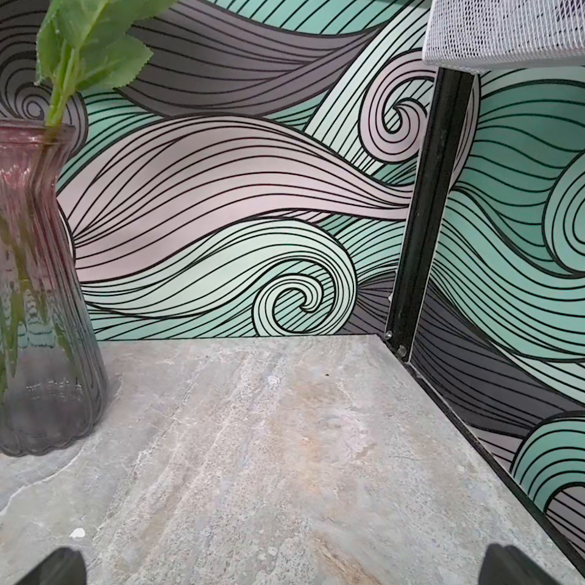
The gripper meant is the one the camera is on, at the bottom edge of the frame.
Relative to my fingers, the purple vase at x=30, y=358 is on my left.
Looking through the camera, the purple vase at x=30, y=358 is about 291 mm away.
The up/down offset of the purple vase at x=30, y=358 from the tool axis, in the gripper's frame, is 56 mm down.
